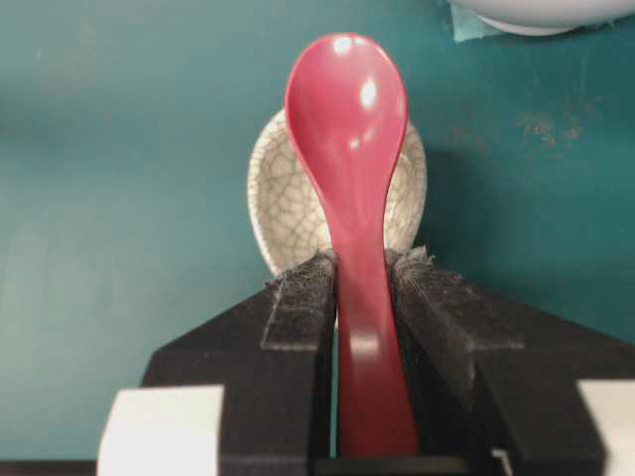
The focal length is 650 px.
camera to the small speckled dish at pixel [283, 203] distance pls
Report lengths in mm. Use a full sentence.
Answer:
The distance between the lens and the small speckled dish at pixel [283, 203] is 237 mm.
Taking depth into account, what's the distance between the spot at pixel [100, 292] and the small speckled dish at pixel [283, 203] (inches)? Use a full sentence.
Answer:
The distance from the spot at pixel [100, 292] to the small speckled dish at pixel [283, 203] is 3.1 in.
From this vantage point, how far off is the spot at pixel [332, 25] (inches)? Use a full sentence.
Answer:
In camera coordinates, the spot at pixel [332, 25] has a depth of 11.3 in.
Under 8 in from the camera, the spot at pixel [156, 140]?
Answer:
No.
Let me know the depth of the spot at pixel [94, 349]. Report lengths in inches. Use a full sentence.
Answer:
Seen from the camera, the spot at pixel [94, 349] lies at a depth of 9.4 in.
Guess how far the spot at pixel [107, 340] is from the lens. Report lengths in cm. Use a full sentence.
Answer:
Seen from the camera, the spot at pixel [107, 340] lies at a depth of 24.0 cm.
